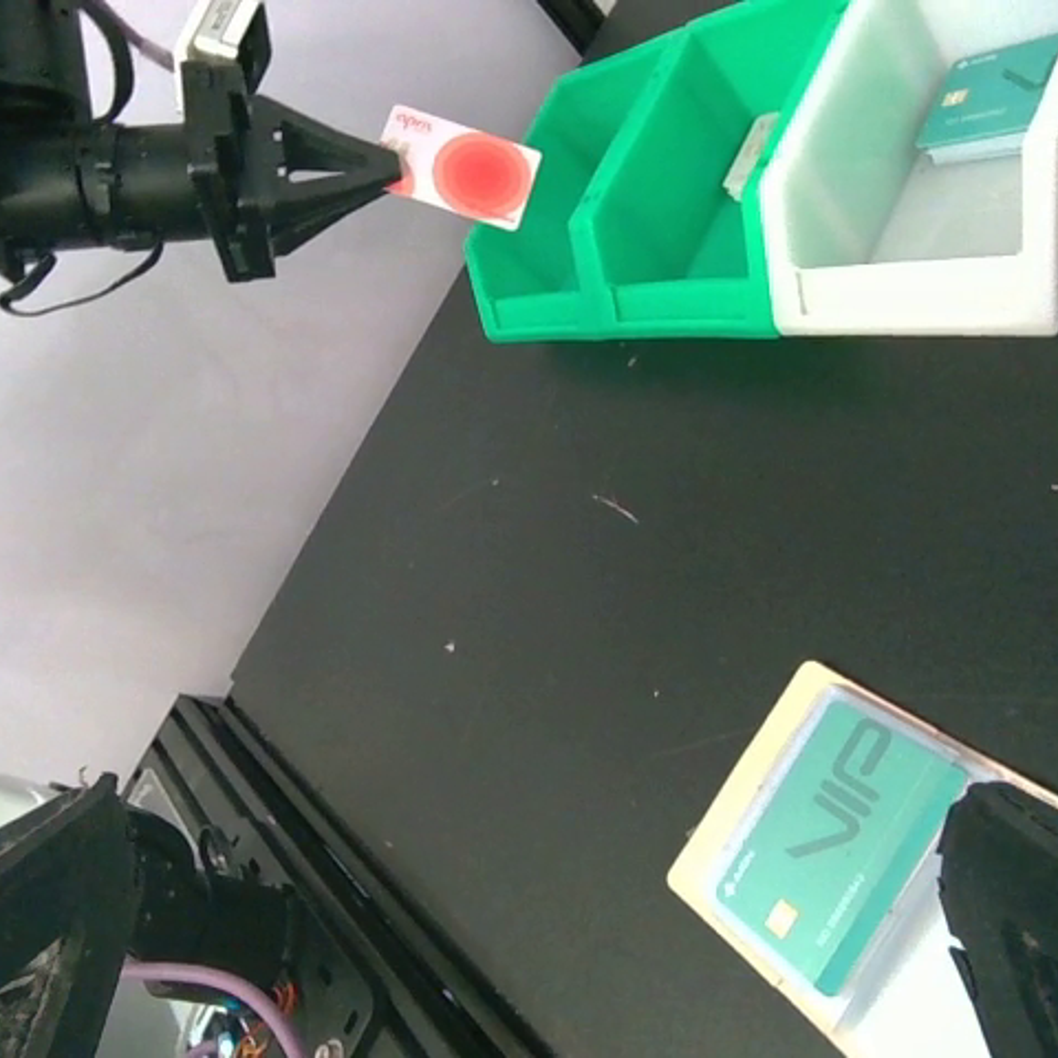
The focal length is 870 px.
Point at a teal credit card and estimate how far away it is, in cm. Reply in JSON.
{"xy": [818, 865], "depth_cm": 29.3}
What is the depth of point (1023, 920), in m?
0.079
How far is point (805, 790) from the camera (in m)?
0.309
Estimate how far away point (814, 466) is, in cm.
38.5
